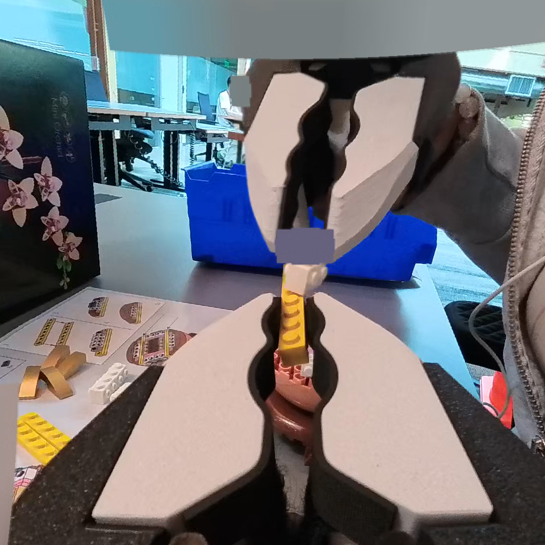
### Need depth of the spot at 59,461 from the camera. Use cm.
About 7.1 centimetres.

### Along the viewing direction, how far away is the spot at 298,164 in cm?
About 16.1 centimetres.

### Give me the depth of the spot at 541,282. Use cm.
About 24.5 centimetres.

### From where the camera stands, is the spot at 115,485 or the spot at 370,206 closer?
The spot at 115,485.

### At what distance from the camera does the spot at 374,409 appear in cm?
About 7.8 centimetres.

